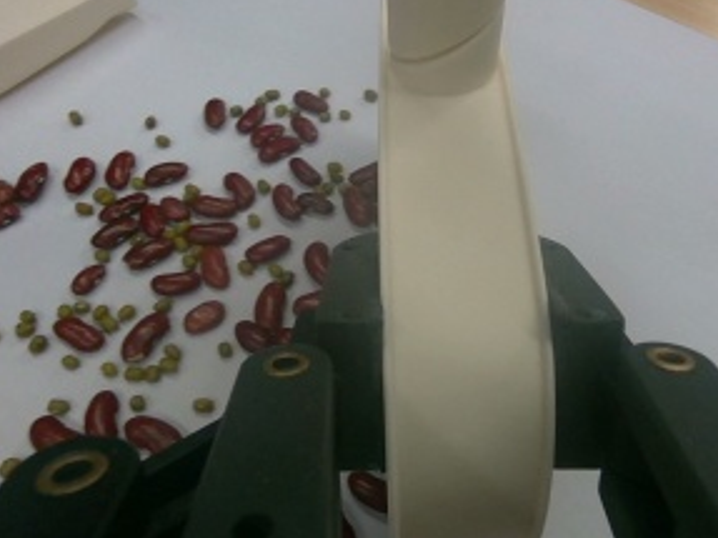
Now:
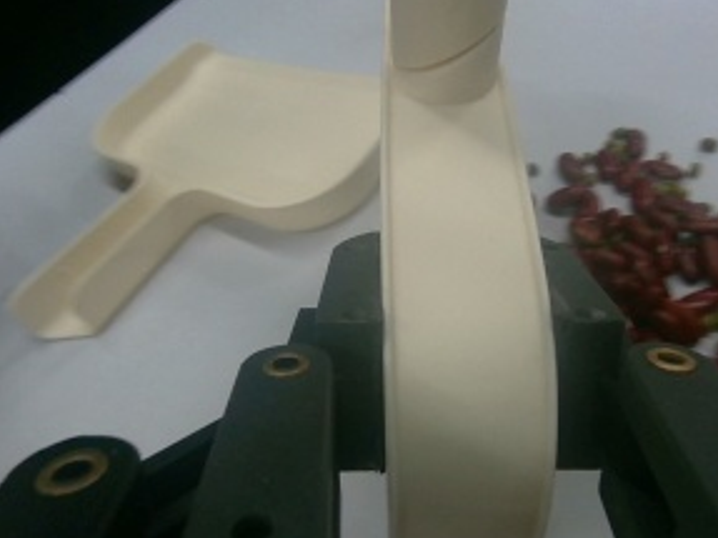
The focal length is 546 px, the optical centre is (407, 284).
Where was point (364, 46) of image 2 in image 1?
out of view
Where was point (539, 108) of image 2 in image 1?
[214, 53]
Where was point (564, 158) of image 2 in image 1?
[213, 104]
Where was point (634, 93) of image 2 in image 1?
[301, 63]
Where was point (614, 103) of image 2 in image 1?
[281, 67]
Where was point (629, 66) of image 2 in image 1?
[309, 38]
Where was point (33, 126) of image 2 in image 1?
out of view
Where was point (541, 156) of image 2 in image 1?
[197, 97]
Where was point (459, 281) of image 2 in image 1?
moved
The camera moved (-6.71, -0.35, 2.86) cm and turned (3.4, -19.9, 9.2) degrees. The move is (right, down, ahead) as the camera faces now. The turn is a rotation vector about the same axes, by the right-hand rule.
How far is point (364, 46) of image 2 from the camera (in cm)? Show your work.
In image 1: out of view, so can't triangulate
Depth by eye ≈ 29.6 cm
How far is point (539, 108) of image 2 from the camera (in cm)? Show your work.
In image 1: (214, 53)
Lens distortion: small
With the camera's turn undone = (214, 53) rotated by (-3.4, 19.9, -9.2) degrees = (384, 120)
Disparity in x = 384 - 539 = -155 px
Pixels from centre = 384 - 407 = -23 px
Depth = (focal length × move right - pixels from centre × move ahead) / disparity = (546 × (-6.71) - (-23) × 2.86) / (-155) = (-3663.66 - (-65.78)) / (-155) = -3597.88 / (-155) = 23.2 cm
